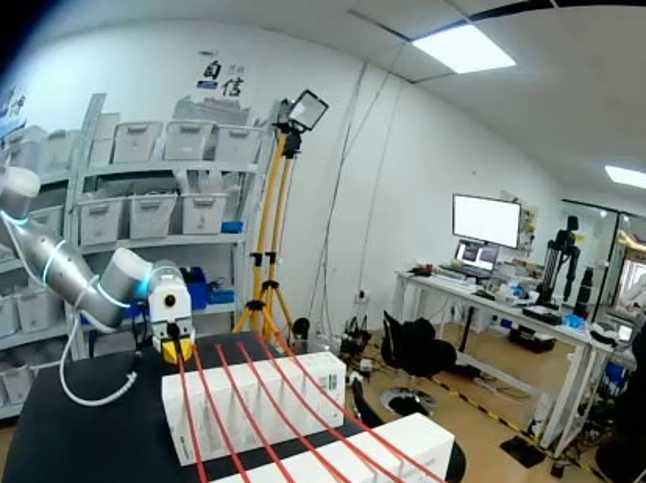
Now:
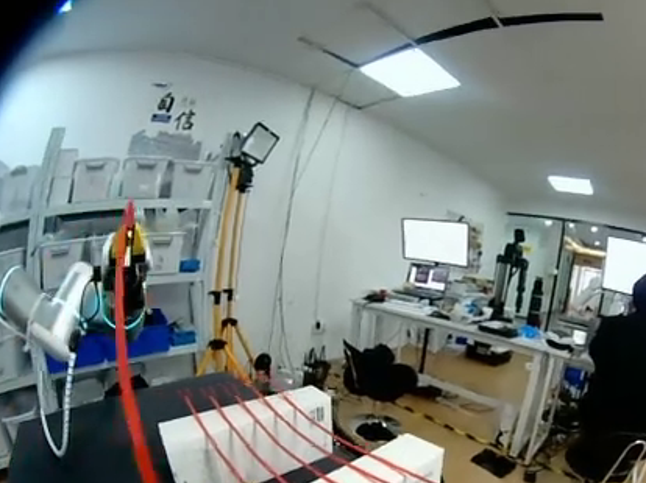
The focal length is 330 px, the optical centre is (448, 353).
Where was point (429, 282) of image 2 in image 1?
[477, 261]
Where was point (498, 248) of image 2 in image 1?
[550, 234]
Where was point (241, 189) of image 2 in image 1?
[288, 155]
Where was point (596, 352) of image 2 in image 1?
[640, 351]
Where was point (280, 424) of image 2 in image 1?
[285, 389]
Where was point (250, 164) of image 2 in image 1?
[298, 131]
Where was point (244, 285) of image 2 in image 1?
[287, 249]
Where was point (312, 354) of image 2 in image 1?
[354, 323]
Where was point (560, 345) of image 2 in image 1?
[604, 338]
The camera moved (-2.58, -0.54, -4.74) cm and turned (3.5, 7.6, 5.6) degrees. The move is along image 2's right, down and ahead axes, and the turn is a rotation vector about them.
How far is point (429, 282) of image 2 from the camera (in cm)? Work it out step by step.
In image 1: (477, 261)
Lens distortion: small
Corrected for the turn = (477, 261) rotated by (-3.5, -7.6, -5.6) degrees = (425, 282)
Parallax in x = 425 − 429 = -4 px, too small to triangulate
Depth by eye ≈ 266.0 cm
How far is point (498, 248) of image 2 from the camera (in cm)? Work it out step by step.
In image 1: (550, 234)
Lens distortion: too large to triangulate
Depth by eye ≈ 618.9 cm
